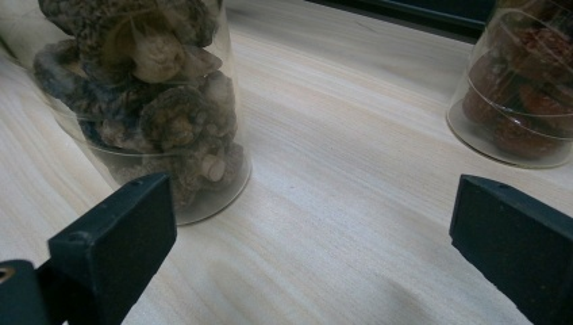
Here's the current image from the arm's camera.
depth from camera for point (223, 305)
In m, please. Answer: approx. 0.109 m
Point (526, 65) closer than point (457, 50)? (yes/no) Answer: yes
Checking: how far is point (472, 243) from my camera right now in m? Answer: approx. 0.080 m
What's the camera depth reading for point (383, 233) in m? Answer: approx. 0.126 m
